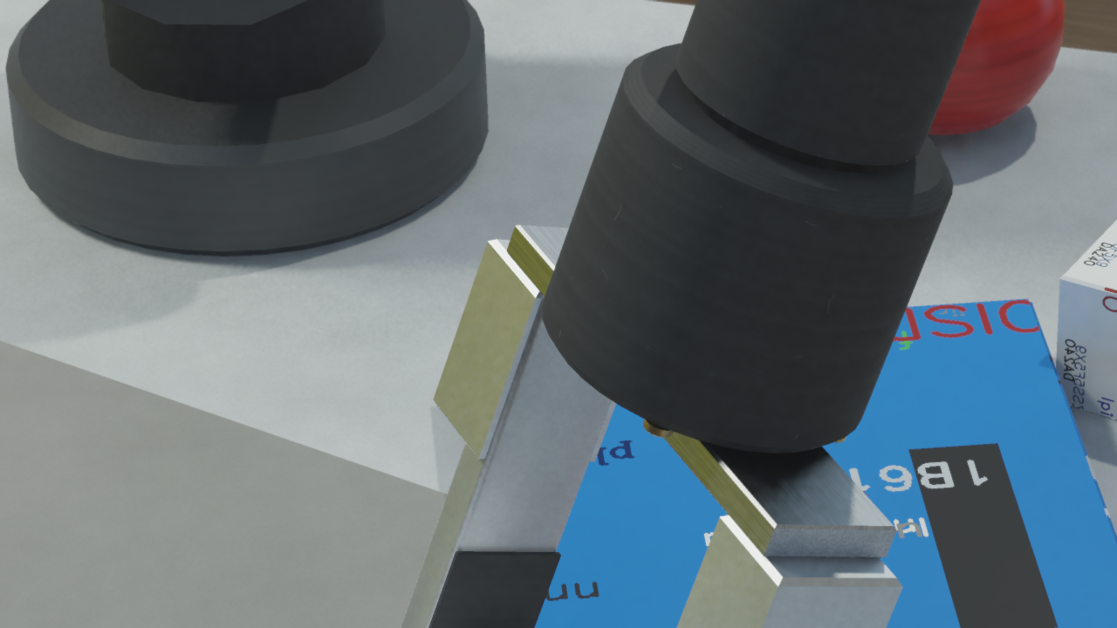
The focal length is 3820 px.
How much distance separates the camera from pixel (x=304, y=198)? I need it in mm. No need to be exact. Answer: The depth is 1049 millimetres.
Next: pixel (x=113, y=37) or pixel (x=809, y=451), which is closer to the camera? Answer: It looks like pixel (x=809, y=451) is nearer.
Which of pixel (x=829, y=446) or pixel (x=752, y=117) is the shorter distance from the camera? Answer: The closer one is pixel (x=752, y=117).
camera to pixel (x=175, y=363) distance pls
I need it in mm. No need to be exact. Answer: About 1014 millimetres.
